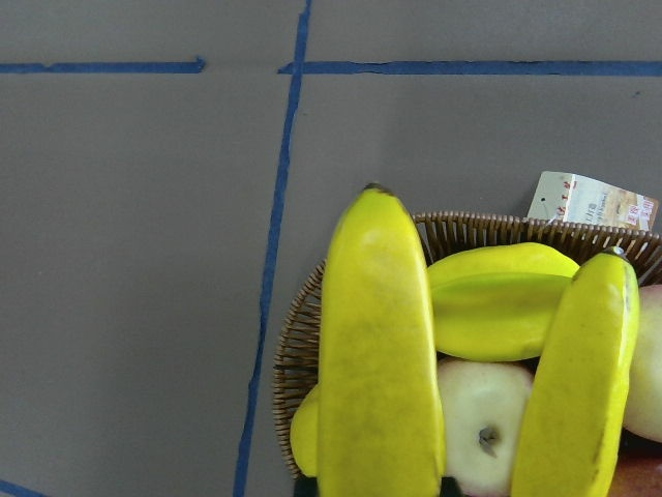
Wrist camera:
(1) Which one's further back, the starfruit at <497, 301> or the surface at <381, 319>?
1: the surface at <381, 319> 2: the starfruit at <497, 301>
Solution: 2
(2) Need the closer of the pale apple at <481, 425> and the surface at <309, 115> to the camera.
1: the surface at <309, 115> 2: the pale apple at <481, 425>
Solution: 2
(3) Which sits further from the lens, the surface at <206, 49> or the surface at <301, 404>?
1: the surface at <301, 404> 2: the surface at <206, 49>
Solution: 2
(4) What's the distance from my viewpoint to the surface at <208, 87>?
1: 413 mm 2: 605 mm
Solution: 1
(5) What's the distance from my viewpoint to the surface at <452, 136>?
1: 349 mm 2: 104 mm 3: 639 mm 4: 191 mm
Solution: 1
